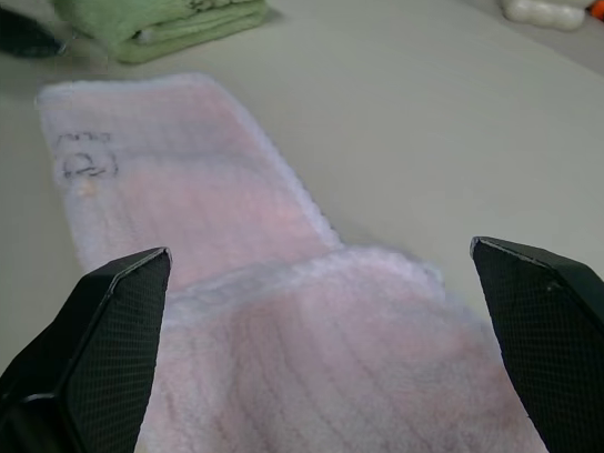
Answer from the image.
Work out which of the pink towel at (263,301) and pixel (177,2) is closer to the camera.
pink towel at (263,301)
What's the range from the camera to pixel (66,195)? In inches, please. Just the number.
9.3
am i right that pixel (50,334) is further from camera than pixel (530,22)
Nope
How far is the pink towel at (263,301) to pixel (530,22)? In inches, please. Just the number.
20.4
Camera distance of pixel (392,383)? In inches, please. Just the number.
7.1
